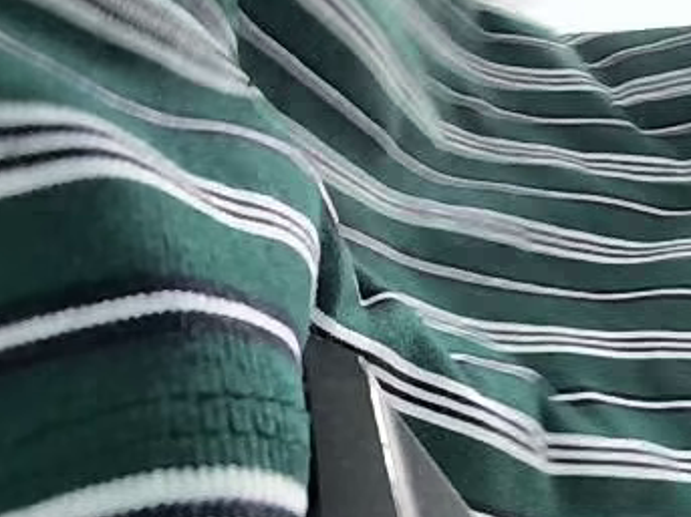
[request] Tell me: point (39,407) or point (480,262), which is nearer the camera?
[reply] point (39,407)
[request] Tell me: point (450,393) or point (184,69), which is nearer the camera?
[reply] point (184,69)
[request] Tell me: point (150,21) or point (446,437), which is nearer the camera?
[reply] point (150,21)
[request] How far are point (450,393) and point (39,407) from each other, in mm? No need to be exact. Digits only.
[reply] 82
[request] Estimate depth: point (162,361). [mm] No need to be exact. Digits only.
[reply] 61
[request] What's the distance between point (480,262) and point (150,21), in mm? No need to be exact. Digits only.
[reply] 108
